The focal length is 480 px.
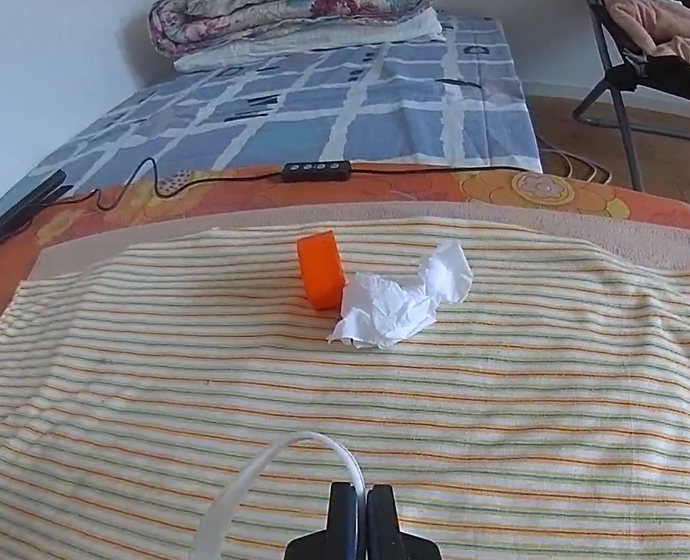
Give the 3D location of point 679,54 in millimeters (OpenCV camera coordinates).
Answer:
(692, -524, 760)

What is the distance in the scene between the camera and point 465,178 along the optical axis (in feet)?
1.489

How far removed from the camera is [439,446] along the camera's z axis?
21.8 centimetres

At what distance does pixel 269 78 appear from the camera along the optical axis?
3.098ft

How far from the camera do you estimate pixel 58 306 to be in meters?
0.354

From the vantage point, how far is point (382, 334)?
25.2cm

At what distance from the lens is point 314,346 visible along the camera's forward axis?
0.914 ft

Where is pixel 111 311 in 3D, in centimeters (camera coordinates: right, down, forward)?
(-17.6, 1.8, 33.3)

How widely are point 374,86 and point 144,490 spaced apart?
2.369 feet

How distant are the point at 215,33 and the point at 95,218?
2.674ft

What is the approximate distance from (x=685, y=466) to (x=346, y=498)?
0.196m

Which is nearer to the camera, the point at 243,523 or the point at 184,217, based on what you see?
the point at 243,523

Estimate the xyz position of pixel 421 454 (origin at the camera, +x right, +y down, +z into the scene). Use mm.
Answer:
(37, 82, 216)

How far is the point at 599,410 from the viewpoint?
21.8 centimetres

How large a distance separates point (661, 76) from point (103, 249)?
2.838ft

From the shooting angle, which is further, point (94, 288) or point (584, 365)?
point (94, 288)

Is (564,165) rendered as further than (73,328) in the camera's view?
Yes

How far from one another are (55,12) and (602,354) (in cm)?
128.6

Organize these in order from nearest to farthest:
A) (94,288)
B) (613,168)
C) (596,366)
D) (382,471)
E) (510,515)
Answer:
(510,515)
(382,471)
(596,366)
(94,288)
(613,168)

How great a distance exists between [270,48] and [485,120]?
0.732 m

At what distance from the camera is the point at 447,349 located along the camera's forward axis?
10.33 inches

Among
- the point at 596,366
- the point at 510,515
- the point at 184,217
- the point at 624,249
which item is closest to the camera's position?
the point at 510,515

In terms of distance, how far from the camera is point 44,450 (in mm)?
247
